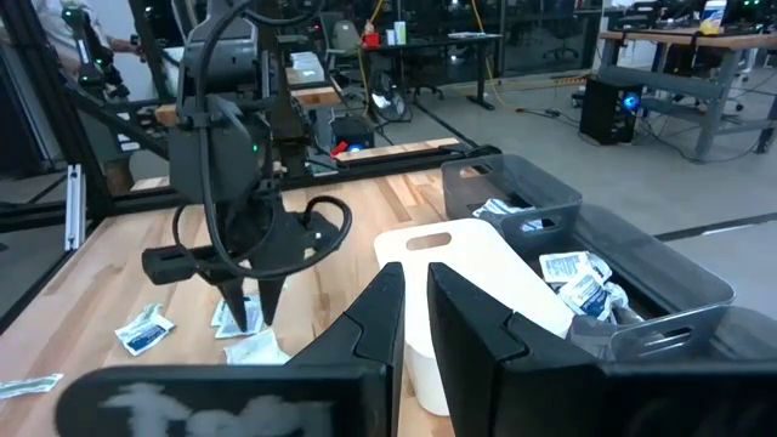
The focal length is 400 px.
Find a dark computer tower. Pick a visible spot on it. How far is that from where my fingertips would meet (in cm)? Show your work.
Where the fingertips would meet: pixel (425, 285), depth: about 10.9 cm
Dark computer tower: pixel (611, 101), depth: about 296.1 cm
Ahead = object depth - fingertip depth = 296.1 - 10.9 = 285.2 cm
Right of the fingertips: about 168.9 cm
Down from the fingertips: about -90.3 cm
Total distance = sqrt(ahead^2 + right^2 + down^2) = sqrt(285.2^2 + 168.9^2 + (-90.3)^2) = 343.5 cm
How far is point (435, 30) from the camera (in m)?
3.971
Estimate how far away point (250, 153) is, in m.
0.276
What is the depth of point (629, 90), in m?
2.857
